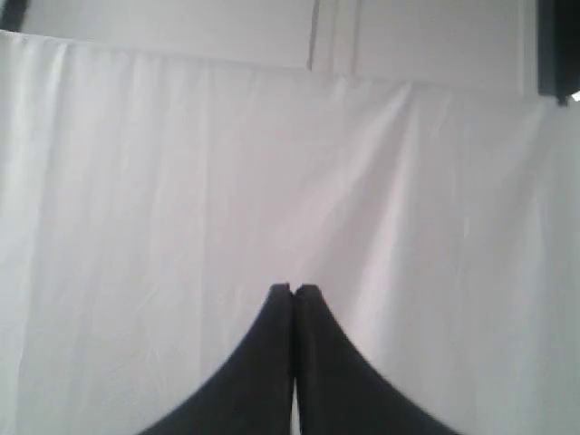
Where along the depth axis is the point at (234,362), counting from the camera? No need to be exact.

That's 0.08 meters.

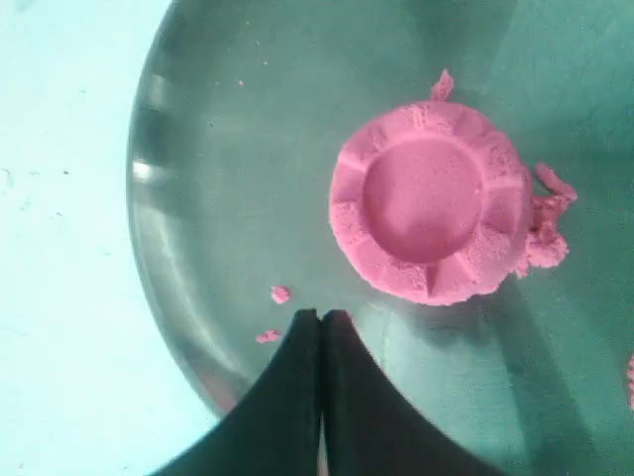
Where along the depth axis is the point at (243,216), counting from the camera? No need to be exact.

That's 0.20 meters.

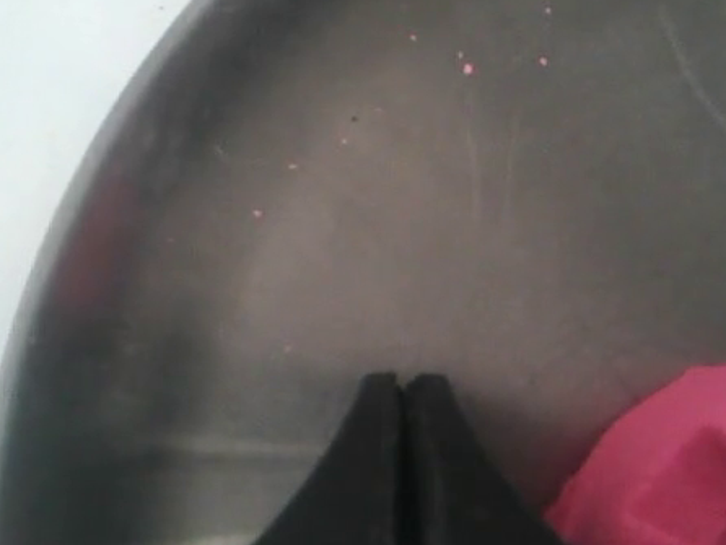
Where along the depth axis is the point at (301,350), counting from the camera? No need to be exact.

That's 0.13 meters.

